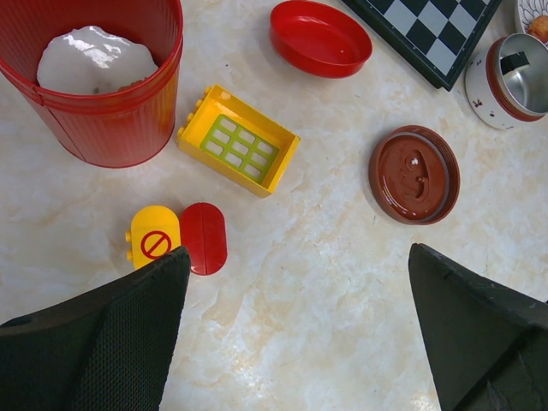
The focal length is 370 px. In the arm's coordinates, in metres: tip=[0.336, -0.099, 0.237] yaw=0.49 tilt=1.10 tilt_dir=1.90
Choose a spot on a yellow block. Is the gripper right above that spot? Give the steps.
Yellow block: at (238, 139)
Spot straight below the gripper: (229, 270)
Error right in the picture ≈ 0.003 m
Error up in the picture ≈ 0.130 m
Picture right, in the arm's axes = (cos(yaw), sin(yaw)) = (cos(0.49), sin(0.49)) = (0.882, 0.471)
Picture up, in the arm's axes = (-sin(yaw), cos(yaw)) = (-0.471, 0.882)
Move = error right · picture right + error up · picture up = 0.003 · (0.882, 0.471) + 0.130 · (-0.471, 0.882) = (-0.059, 0.116) m
Target = tip + move = (0.336, -0.099) + (-0.059, 0.116) = (0.277, 0.017) m
Distance to move = √((-0.059)² + 0.116²) = 0.130 m
Lined up (within 0.02 m)? 0.130 ≥ 0.02, so no
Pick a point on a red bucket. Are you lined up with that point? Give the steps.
Red bucket: at (95, 77)
Spot straight below the gripper: (229, 270)
Error right in the picture ≈ -0.121 m
Error up in the picture ≈ 0.149 m
Picture right, in the arm's axes = (cos(yaw), sin(yaw)) = (cos(0.49), sin(0.49)) = (0.882, 0.471)
Picture up, in the arm's axes = (-sin(yaw), cos(yaw)) = (-0.471, 0.882)
Move = error right · picture right + error up · picture up = -0.121 · (0.882, 0.471) + 0.149 · (-0.471, 0.882) = (-0.177, 0.074) m
Target = tip + move = (0.336, -0.099) + (-0.177, 0.074) = (0.159, -0.025) m
Distance to move = √((-0.177)² + 0.074²) = 0.192 m
Lined up (within 0.02 m)? 0.192 ≥ 0.02, so no
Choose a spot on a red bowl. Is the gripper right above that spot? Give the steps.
Red bowl: at (318, 36)
Spot straight below the gripper: (229, 270)
Error right in the picture ≈ 0.086 m
Error up in the picture ≈ 0.260 m
Picture right, in the arm's axes = (cos(yaw), sin(yaw)) = (cos(0.49), sin(0.49)) = (0.882, 0.471)
Picture up, in the arm's axes = (-sin(yaw), cos(yaw)) = (-0.471, 0.882)
Move = error right · picture right + error up · picture up = 0.086 · (0.882, 0.471) + 0.260 · (-0.471, 0.882) = (-0.047, 0.270) m
Target = tip + move = (0.336, -0.099) + (-0.047, 0.270) = (0.289, 0.171) m
Distance to move = √((-0.047)² + 0.270²) = 0.274 m
Lined up (within 0.02 m)? 0.274 ≥ 0.02, so no
